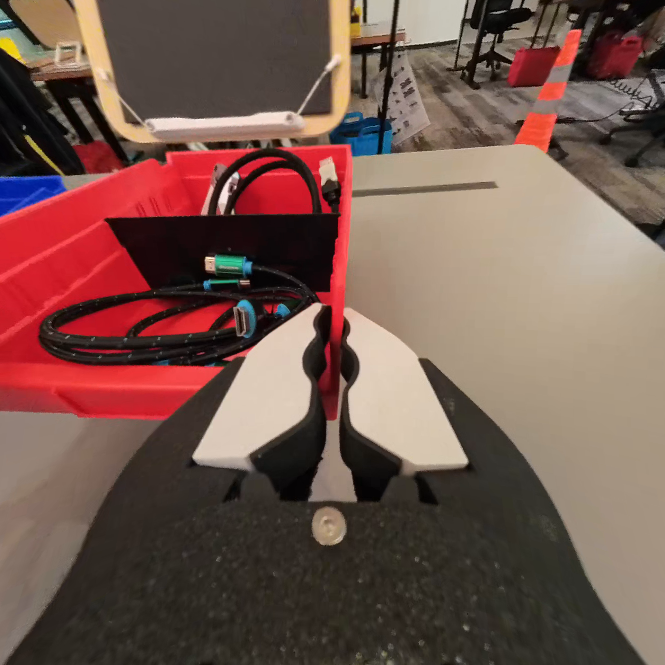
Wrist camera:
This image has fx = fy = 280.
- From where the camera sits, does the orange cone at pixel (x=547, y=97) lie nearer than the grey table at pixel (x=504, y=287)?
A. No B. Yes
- A. No
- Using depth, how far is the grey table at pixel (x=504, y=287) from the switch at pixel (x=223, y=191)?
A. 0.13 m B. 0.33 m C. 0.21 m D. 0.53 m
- B. 0.33 m
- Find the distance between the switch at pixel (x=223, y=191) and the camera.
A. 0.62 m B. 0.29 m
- B. 0.29 m
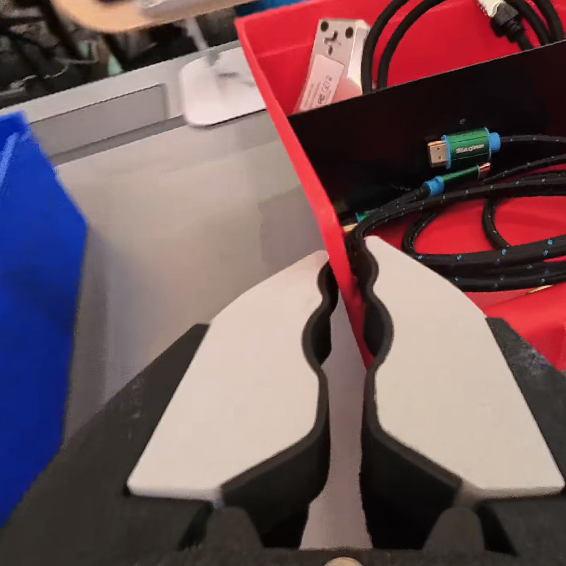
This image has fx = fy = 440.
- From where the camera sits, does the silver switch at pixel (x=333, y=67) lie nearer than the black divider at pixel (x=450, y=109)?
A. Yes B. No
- B. No
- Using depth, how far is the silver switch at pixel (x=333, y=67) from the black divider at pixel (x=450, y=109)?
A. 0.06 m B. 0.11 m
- B. 0.11 m
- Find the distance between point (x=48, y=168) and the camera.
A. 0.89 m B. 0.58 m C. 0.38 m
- C. 0.38 m
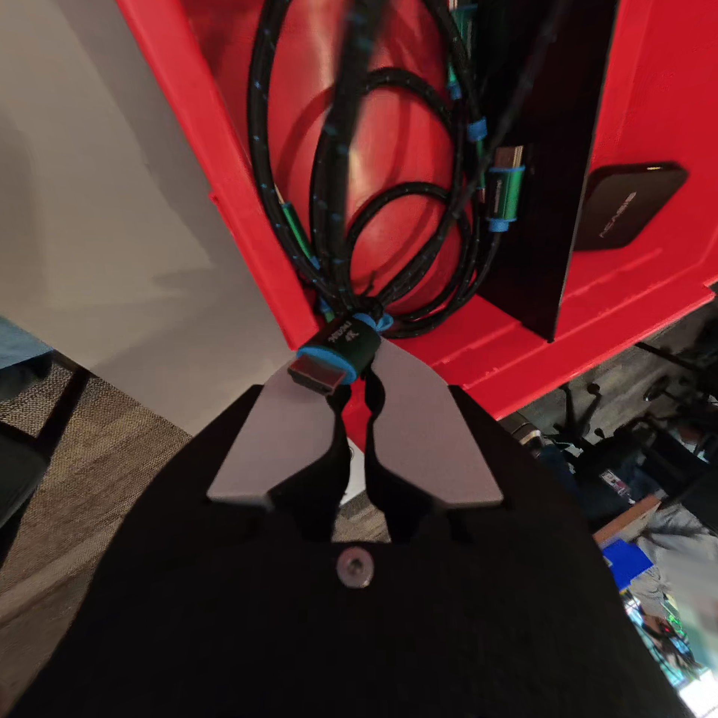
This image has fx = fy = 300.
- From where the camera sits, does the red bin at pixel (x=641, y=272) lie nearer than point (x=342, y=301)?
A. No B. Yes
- A. No
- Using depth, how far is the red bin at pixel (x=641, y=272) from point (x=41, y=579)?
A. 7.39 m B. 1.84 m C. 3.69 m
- B. 1.84 m
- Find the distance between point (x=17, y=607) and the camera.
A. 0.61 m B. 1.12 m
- B. 1.12 m
